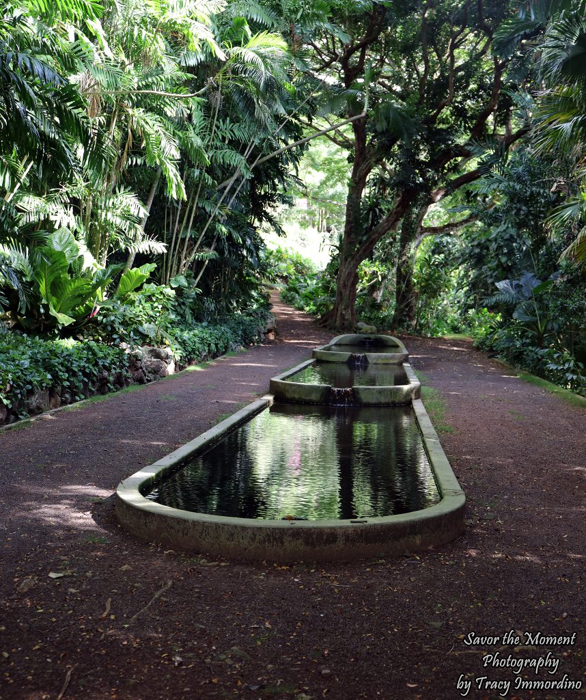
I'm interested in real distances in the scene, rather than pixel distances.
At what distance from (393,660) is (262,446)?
4.28m

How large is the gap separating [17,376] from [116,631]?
495 centimetres

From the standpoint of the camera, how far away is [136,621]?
317 centimetres

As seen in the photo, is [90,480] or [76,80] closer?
[90,480]

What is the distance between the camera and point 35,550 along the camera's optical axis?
3.98 m

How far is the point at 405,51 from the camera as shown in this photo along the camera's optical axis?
19406 mm

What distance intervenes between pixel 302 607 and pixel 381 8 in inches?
744

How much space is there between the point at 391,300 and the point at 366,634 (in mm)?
22263

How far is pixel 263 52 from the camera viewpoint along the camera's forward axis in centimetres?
1123

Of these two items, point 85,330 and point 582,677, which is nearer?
point 582,677

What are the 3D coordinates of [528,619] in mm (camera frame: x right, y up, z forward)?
(1193, -1363, 3275)

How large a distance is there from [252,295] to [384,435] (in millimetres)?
11668

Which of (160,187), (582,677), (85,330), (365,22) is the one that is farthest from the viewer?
(365,22)

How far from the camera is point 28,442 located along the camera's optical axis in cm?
649

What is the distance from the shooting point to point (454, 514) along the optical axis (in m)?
4.41

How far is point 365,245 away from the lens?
840 inches

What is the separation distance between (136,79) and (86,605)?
902 cm

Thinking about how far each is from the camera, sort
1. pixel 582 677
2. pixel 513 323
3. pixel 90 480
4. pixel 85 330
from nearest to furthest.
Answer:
pixel 582 677, pixel 90 480, pixel 85 330, pixel 513 323

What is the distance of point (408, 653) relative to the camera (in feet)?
9.71

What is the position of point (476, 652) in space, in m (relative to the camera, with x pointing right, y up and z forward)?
(0.84, -1.39, 2.97)

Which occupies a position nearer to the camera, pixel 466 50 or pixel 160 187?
pixel 160 187

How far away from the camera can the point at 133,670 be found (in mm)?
2758

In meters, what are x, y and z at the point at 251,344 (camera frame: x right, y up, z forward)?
(-1.15, 0.14, 17.98)
